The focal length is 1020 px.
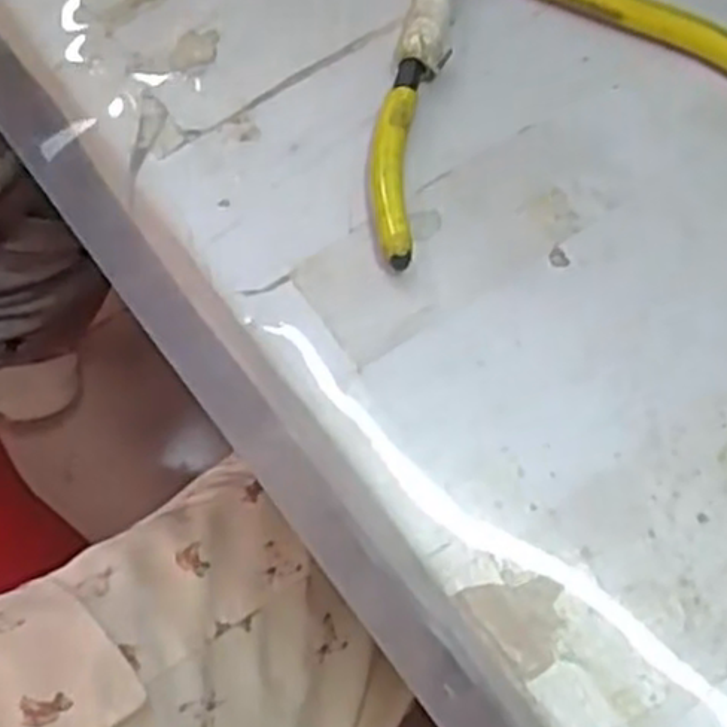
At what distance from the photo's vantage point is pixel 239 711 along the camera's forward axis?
1.471 ft

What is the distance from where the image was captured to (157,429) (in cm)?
110.0

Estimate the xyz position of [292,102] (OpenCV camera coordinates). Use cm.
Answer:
(-2.3, -8.3, 32.1)

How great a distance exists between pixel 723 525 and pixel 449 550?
6.5 cm

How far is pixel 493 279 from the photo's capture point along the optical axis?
0.282m

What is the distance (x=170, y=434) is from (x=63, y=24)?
0.774m

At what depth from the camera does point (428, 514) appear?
0.249 m

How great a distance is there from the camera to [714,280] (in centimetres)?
27.4

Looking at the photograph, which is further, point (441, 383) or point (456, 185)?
point (456, 185)

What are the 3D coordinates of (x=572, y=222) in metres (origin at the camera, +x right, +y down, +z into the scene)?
(0.060, -0.040, 0.287)

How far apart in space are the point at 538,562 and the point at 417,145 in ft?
0.428

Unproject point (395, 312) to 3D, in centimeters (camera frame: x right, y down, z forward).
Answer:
(0.9, -1.4, 27.9)

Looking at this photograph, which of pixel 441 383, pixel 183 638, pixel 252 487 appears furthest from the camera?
pixel 252 487

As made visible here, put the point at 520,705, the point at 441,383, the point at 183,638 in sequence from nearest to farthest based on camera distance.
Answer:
the point at 520,705 → the point at 441,383 → the point at 183,638

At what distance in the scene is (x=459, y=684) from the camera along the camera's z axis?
230 millimetres

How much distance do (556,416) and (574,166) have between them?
8.0 centimetres

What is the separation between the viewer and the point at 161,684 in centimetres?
43.7

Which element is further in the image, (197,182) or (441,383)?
(197,182)

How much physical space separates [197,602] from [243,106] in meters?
0.243

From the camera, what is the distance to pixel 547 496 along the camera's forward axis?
25.0 centimetres

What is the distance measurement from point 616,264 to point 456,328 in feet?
0.159

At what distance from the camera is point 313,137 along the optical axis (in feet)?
1.026

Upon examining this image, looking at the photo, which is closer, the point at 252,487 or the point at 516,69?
the point at 516,69
